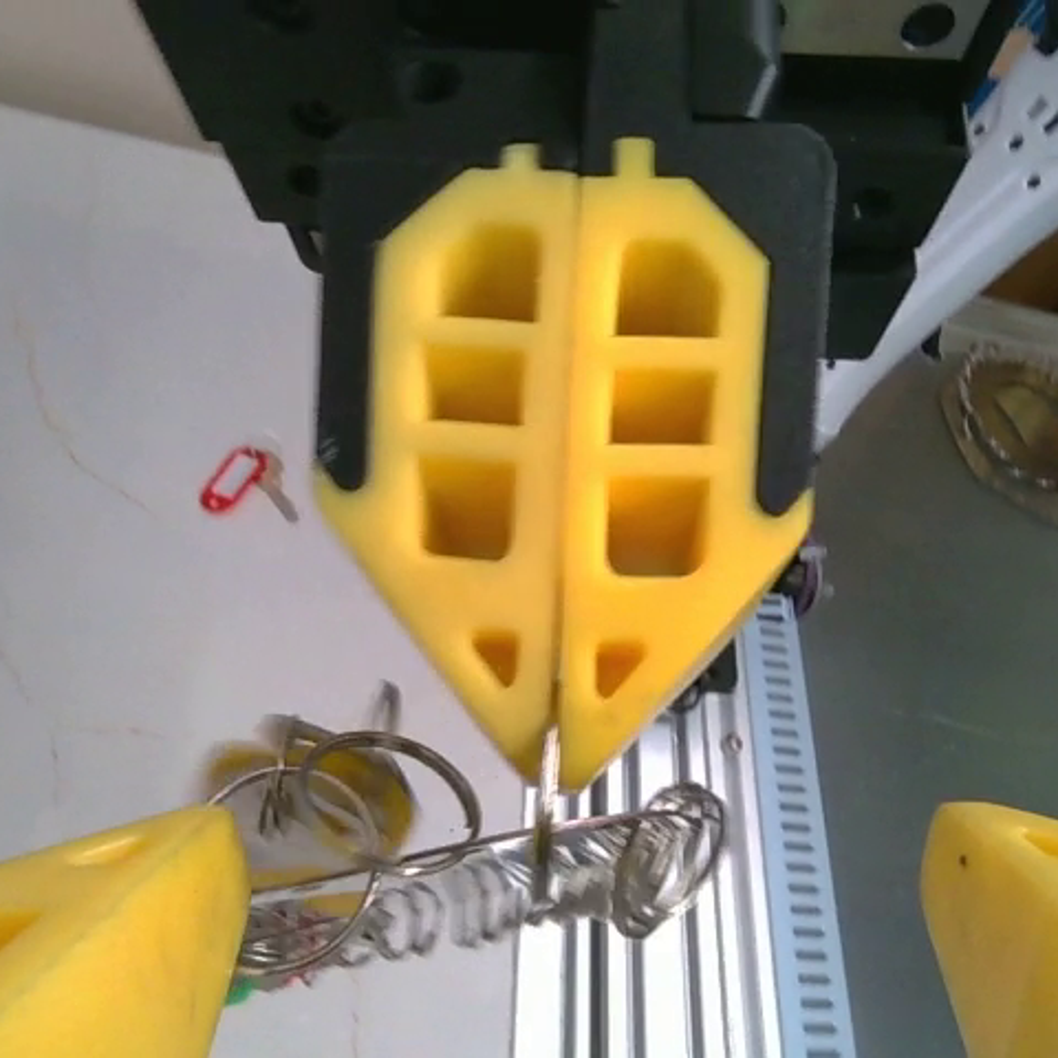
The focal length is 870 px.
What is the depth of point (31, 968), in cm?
6.4
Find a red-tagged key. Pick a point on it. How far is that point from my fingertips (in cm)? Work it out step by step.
Where the fingertips would meet: at (584, 850), depth ≈ 9.4 cm
Red-tagged key: at (243, 468), depth ≈ 51.1 cm
Ahead = object depth − fingertip depth = 51.1 − 9.4 = 41.7 cm
Right of the fingertips ≈ -19.5 cm
Down from the fingertips ≈ -7.0 cm
Distance = √(ahead² + right² + down²) = √(41.7² + (-19.5)² + (-7.0)²) = 46.6 cm
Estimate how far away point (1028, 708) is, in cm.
57.4
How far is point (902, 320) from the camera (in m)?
0.389
